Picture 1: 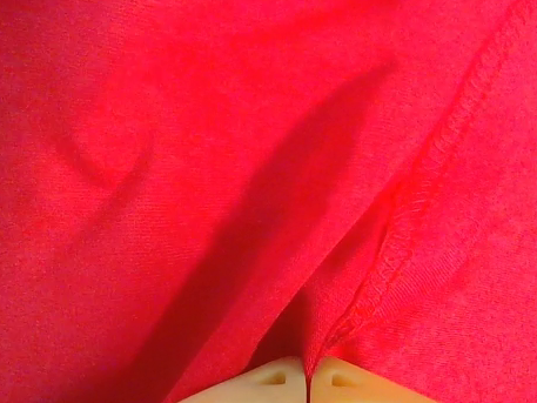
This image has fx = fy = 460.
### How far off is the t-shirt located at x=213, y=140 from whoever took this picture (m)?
0.100

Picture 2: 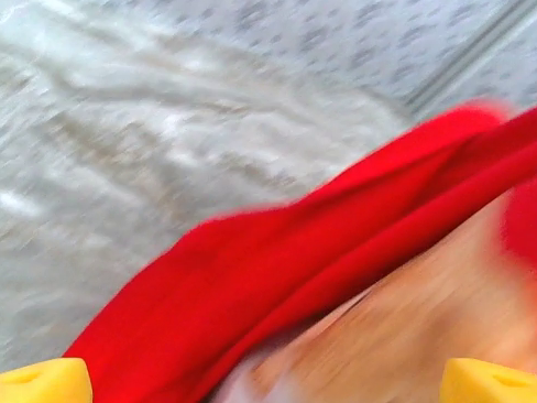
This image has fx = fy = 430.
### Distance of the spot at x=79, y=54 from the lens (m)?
0.403

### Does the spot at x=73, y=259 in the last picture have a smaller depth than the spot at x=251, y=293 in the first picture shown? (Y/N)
N.

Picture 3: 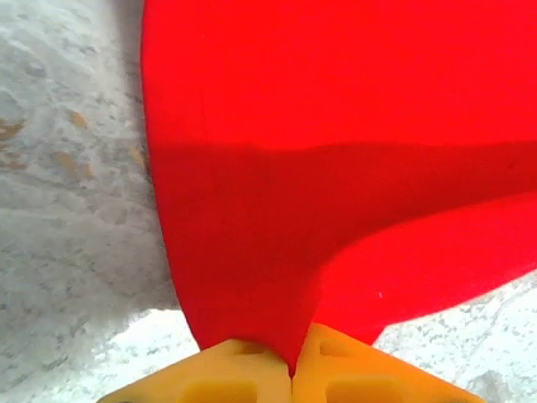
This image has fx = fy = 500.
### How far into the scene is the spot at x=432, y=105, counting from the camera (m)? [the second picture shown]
0.857

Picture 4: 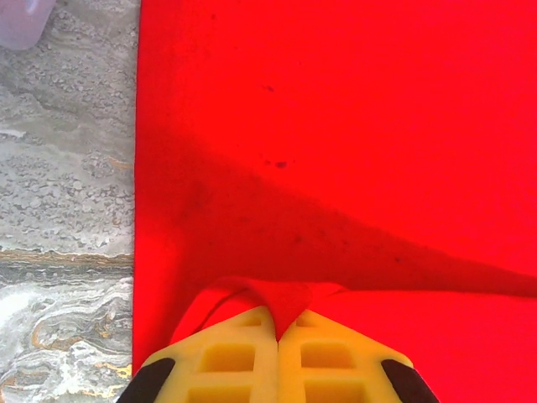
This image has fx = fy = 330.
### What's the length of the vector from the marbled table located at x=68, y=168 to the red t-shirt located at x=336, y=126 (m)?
0.115

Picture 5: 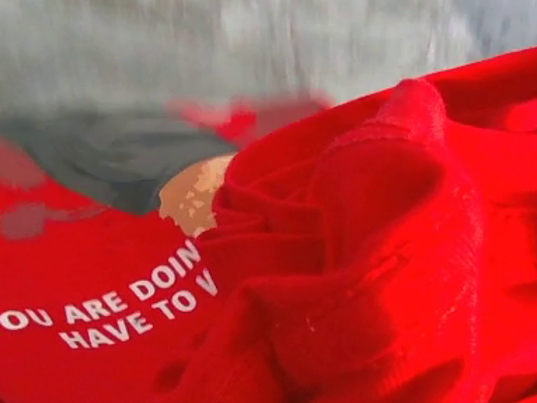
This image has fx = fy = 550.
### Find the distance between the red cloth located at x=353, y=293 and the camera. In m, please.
0.061

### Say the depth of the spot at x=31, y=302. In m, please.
0.203

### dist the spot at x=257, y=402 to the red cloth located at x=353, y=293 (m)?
0.019

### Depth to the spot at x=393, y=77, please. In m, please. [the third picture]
0.129

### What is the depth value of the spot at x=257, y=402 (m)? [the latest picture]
0.068

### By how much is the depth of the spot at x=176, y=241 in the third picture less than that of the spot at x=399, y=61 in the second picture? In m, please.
0.651

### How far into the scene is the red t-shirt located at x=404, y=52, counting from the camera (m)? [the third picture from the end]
0.129

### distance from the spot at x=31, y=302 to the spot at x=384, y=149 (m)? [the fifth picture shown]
0.171

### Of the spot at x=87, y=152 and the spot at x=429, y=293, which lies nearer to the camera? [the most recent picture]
spot at x=429, y=293

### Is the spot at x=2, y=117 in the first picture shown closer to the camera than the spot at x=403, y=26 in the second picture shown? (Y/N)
Y.

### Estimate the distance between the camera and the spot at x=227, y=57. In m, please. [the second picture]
0.551

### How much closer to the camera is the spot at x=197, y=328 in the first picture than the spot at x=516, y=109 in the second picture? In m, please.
0.646

